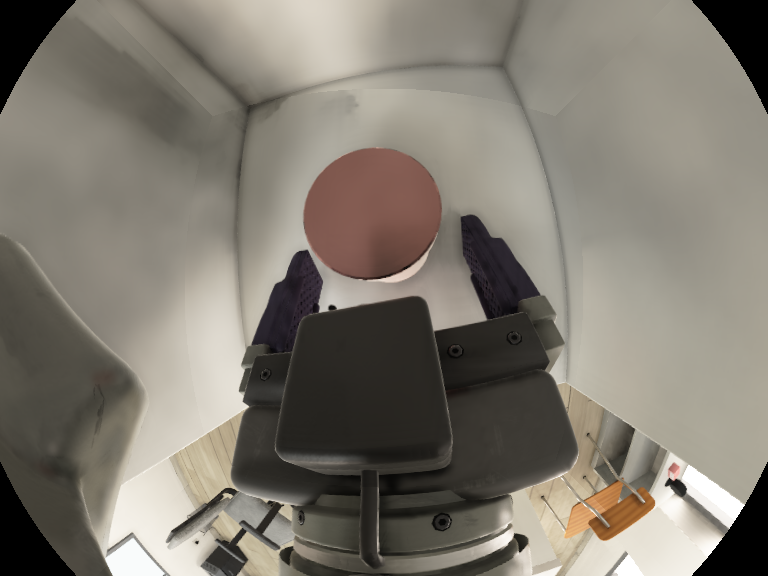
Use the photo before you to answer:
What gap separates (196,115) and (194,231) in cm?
9.8

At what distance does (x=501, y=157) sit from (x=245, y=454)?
231 millimetres

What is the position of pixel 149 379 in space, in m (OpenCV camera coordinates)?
(-0.135, 0.053, 0.095)

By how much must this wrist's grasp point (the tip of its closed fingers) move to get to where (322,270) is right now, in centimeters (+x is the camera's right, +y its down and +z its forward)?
(-4.8, 1.0, 2.9)

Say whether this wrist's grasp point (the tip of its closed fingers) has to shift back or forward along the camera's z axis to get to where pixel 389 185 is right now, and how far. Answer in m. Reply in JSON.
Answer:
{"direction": "back", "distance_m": 0.058}

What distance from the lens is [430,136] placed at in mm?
176

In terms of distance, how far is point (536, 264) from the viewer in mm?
165

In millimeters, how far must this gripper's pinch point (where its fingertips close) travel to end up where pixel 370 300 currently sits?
42

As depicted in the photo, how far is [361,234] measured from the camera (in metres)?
0.099

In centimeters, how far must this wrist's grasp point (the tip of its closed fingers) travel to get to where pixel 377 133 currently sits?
10.6

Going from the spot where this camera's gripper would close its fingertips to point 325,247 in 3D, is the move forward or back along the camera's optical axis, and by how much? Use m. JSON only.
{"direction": "back", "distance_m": 0.055}

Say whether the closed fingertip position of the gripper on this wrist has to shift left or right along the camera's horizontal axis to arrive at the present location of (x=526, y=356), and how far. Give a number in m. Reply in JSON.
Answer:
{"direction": "right", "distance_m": 0.037}

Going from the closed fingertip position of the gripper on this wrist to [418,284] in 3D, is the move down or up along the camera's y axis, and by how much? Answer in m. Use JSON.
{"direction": "down", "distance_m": 0.021}

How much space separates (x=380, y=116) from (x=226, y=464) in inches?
94.27

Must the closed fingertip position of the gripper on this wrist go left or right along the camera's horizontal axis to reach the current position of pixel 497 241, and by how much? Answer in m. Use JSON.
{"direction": "right", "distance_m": 0.054}

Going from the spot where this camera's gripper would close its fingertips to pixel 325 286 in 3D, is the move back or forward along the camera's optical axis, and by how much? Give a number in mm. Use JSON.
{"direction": "forward", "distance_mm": 29}

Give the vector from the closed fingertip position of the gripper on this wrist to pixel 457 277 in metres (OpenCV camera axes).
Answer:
(0.050, 0.016, 0.016)

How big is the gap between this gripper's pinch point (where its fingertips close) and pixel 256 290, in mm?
117

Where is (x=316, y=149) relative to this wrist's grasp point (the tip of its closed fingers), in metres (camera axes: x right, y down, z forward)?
(-0.059, -0.094, 0.032)

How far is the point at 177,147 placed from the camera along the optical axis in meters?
0.118
